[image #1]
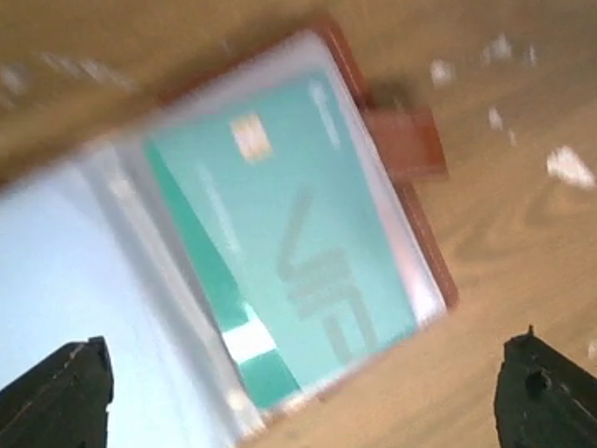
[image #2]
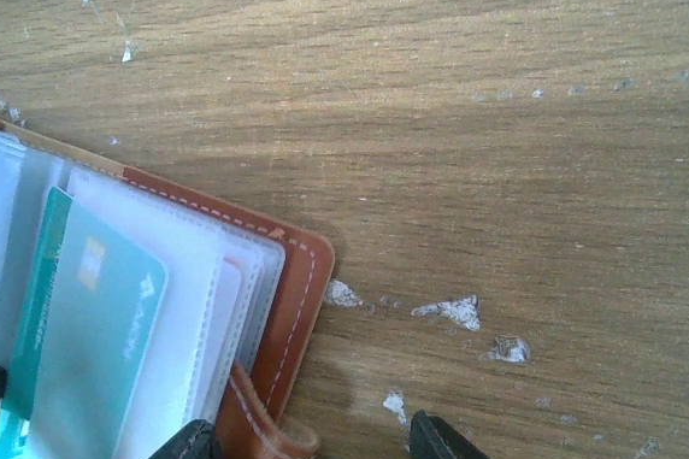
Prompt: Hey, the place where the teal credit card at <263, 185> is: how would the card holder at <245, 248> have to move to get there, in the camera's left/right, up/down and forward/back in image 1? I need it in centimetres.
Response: 0.5 centimeters right / 1.7 centimeters up / 0.1 centimeters back.

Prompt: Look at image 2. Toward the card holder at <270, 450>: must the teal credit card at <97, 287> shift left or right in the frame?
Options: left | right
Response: right

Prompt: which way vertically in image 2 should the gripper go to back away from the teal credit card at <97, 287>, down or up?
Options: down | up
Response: down

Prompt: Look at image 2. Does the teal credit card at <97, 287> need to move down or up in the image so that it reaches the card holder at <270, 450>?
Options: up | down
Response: down

